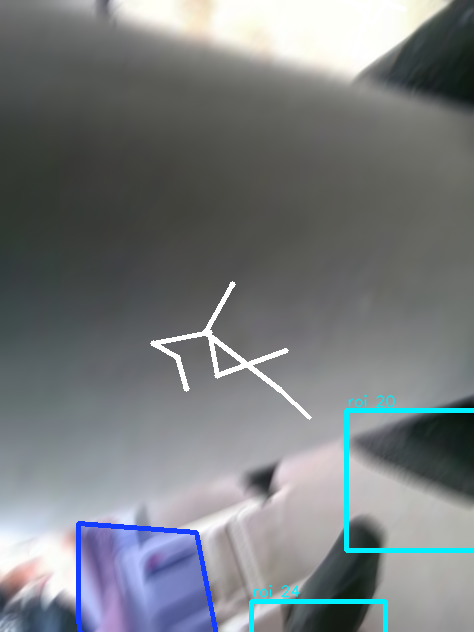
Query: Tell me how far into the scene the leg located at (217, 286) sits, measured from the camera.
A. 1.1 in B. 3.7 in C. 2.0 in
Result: C
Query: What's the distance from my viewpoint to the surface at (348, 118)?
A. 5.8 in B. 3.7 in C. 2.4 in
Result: C
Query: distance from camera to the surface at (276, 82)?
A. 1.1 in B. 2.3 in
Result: B
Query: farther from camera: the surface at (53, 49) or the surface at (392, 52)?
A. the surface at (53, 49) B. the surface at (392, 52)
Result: B
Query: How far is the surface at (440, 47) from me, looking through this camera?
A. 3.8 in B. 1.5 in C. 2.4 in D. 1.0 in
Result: C
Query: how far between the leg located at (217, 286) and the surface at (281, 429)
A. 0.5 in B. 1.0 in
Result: B
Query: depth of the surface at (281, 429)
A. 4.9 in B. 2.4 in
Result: B
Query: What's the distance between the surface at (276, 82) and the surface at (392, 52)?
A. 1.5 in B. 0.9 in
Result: B
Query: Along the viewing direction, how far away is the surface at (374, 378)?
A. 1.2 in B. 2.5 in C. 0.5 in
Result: B
